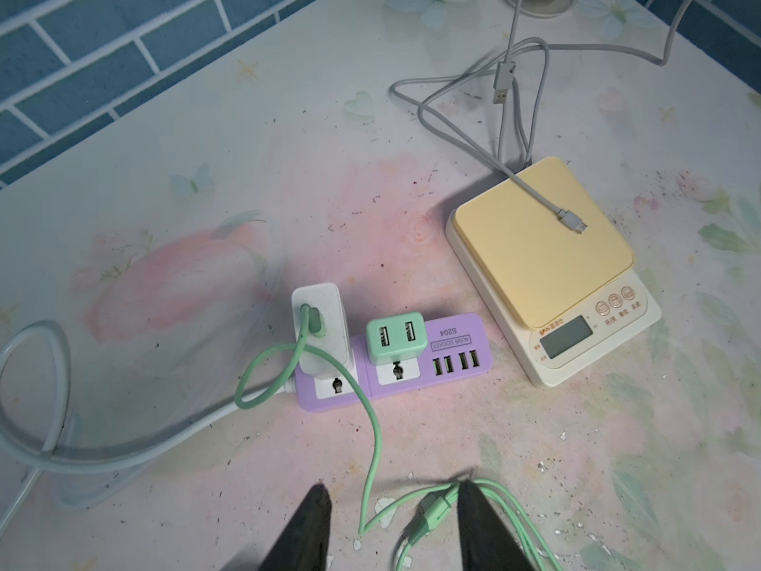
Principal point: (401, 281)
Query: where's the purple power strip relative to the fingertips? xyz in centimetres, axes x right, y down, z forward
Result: (5.4, -2.6, 16.9)
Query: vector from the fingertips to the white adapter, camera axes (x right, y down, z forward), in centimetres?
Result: (-4.6, -5.7, 11.5)
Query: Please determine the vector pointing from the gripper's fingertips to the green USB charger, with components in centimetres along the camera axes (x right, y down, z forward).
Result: (0.1, -3.1, 12.2)
